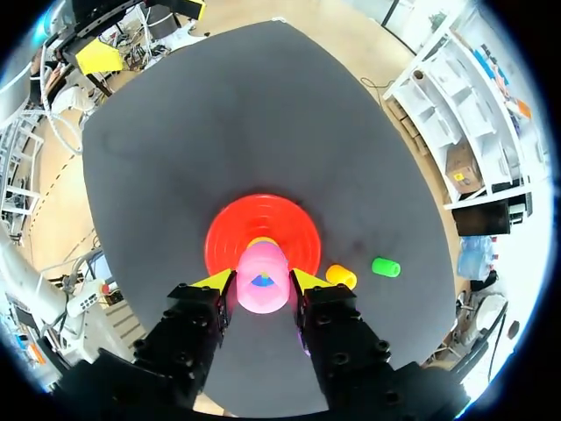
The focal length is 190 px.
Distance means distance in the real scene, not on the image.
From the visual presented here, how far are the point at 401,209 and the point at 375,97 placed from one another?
52.97 inches

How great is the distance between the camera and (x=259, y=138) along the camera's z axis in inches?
11.62

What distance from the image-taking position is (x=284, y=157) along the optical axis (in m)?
0.293

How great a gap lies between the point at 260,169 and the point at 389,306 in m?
0.365

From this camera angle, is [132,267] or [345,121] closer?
[132,267]

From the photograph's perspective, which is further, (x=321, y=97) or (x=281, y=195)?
(x=321, y=97)

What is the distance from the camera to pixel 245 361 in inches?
9.82

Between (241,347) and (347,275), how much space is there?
0.222m

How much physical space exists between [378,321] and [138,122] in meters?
0.636

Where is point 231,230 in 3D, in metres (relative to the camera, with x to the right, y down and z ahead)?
(-0.052, 0.035, 0.253)

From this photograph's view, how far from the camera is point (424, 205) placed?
299mm

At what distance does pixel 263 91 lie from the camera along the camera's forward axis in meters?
0.307

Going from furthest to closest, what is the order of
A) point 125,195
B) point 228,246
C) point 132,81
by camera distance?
point 132,81 > point 125,195 > point 228,246

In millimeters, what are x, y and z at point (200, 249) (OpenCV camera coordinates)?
(-107, 70, 270)

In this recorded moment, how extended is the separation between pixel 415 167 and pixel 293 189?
28.9cm

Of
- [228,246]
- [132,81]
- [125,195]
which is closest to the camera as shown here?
[228,246]

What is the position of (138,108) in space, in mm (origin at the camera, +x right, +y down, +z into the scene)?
(-287, -212, 292)

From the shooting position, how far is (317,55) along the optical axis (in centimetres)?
32.9

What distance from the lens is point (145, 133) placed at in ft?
0.939

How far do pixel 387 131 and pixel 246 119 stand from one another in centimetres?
28.9

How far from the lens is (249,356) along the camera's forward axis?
0.252 metres

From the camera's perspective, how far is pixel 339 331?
0.063 m
